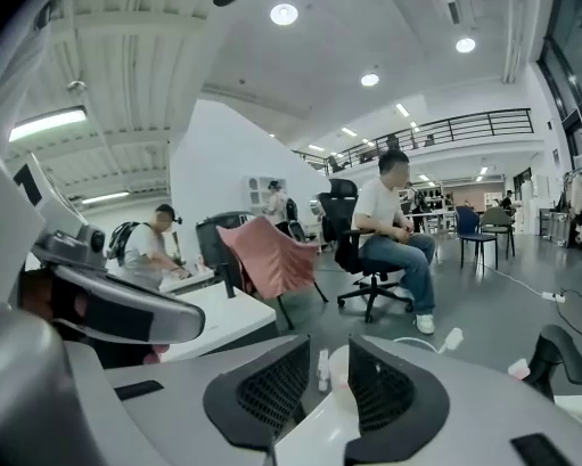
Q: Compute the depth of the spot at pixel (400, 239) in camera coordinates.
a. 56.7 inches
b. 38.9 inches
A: b.
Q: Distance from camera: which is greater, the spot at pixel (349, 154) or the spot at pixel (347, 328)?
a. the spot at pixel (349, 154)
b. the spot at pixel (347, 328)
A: a.
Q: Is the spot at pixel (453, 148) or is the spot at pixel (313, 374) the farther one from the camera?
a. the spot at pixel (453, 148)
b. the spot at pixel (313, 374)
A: a.
